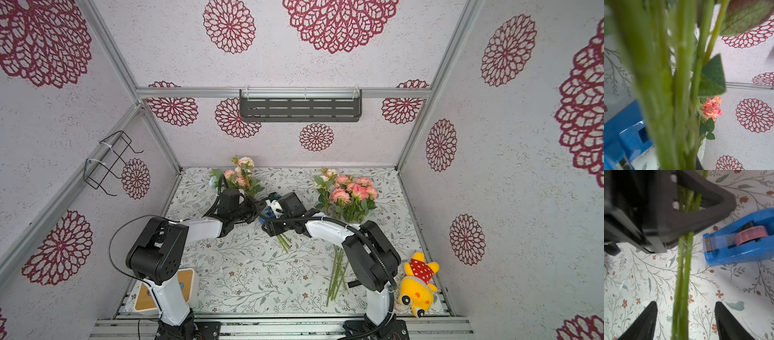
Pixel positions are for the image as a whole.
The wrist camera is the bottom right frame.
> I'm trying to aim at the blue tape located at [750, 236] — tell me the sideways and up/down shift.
Right 8.2 centimetres, then up 5.1 centimetres.
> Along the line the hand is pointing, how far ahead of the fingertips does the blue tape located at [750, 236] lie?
5.7 centimetres.
